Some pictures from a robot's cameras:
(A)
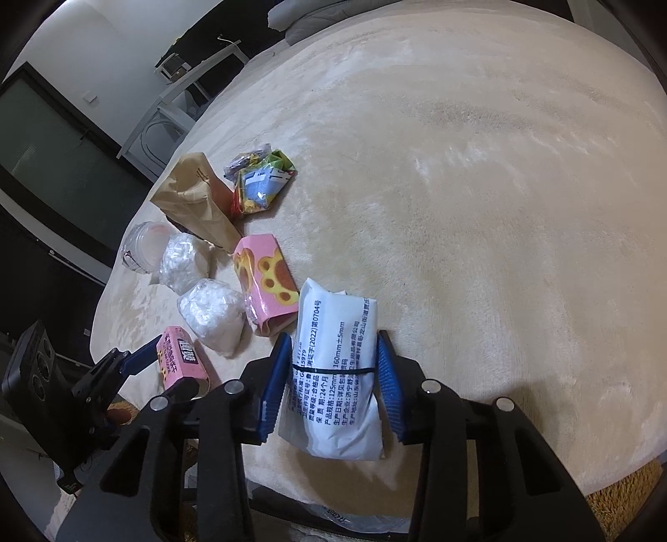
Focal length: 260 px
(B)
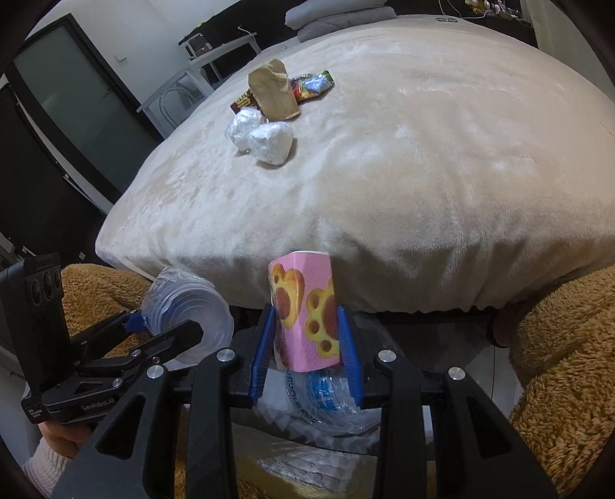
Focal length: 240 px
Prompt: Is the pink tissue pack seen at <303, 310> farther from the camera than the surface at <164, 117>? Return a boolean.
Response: false

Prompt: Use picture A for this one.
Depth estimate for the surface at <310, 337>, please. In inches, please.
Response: 3.9 inches

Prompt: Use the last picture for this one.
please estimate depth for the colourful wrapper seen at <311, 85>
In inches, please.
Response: 10.2 inches

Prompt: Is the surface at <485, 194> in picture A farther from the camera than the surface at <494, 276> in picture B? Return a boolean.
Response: false

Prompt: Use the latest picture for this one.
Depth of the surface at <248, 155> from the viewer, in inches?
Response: 11.7 inches

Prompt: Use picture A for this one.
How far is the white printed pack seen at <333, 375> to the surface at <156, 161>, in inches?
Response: 67.5 inches

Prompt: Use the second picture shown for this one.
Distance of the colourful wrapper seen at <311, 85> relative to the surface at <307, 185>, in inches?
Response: 6.8 inches

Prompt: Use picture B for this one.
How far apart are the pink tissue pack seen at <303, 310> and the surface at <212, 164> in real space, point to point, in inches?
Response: 12.4 inches

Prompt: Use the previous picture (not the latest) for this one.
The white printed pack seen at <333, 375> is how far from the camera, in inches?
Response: 3.7 inches

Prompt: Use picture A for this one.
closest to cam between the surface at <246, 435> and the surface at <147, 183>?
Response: the surface at <246, 435>

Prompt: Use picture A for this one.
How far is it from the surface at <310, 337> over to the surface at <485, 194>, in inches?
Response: 5.1 inches

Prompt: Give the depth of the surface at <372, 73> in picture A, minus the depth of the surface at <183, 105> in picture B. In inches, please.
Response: -44.7 inches

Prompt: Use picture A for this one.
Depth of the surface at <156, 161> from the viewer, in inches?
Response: 47.1 inches

